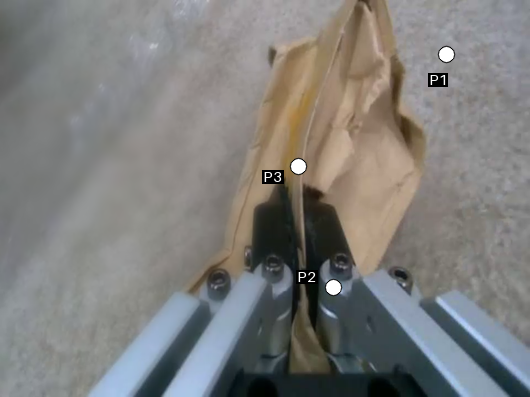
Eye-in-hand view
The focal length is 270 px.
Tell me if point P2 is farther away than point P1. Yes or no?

no

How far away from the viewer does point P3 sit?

approximately 12.2 cm

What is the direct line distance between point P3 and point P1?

approximately 18.9 cm

